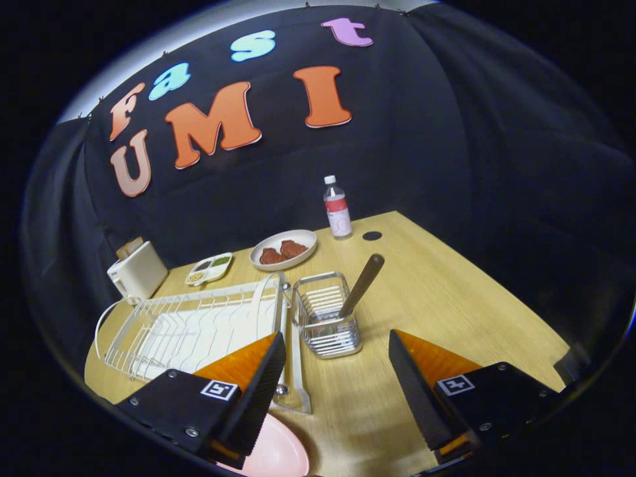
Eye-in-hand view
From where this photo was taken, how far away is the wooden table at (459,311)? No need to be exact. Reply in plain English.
The camera is 9 inches from the wooden table at (459,311).

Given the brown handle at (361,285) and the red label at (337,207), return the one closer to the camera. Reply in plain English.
That's the brown handle.

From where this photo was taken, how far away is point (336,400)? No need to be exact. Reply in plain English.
Looks like 7 inches.

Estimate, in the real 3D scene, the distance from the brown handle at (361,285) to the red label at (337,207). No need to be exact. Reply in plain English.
15 inches

